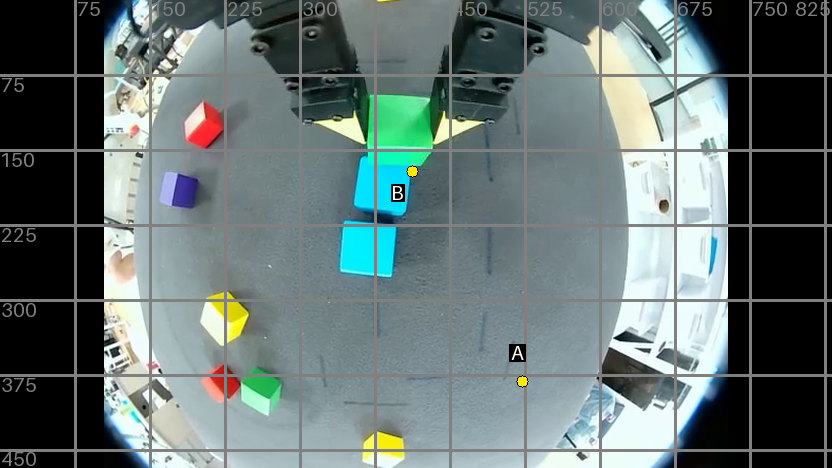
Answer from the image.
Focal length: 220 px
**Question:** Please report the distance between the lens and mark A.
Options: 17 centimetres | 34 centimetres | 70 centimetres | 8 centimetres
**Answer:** 17 centimetres

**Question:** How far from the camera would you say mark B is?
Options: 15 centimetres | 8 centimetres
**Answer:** 15 centimetres

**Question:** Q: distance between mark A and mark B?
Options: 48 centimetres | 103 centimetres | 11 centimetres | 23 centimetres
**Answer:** 23 centimetres

